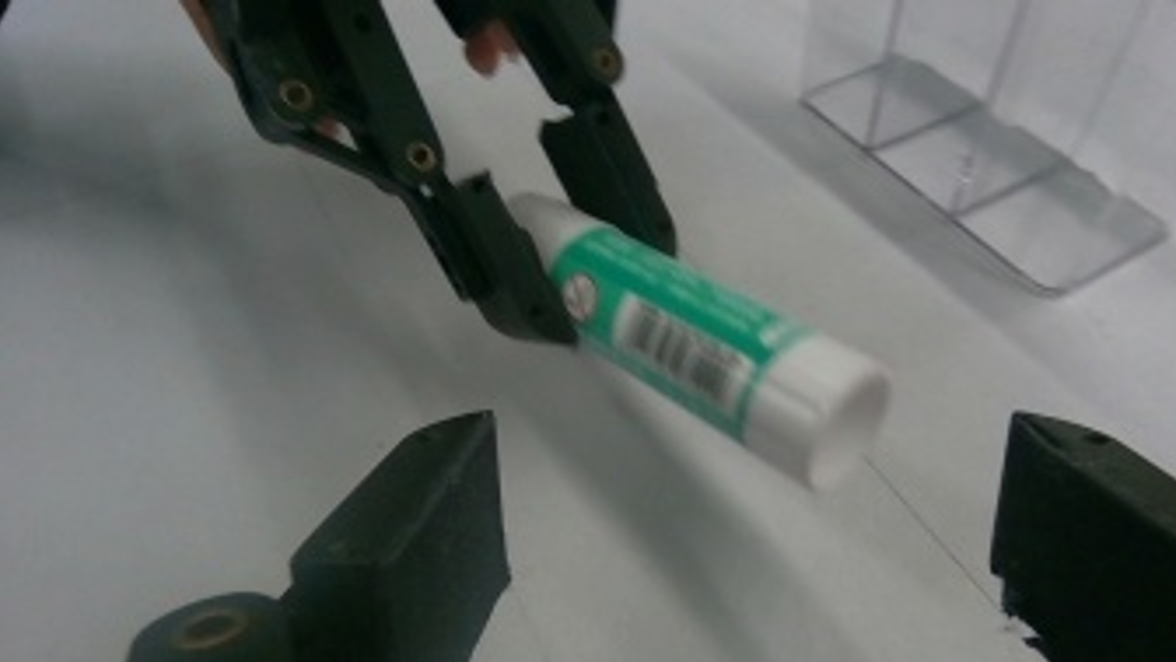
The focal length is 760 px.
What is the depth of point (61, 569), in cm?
17.9
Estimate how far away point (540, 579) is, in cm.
17.7
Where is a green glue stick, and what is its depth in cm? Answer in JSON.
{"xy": [768, 376], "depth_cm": 13.4}
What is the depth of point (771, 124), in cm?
27.9
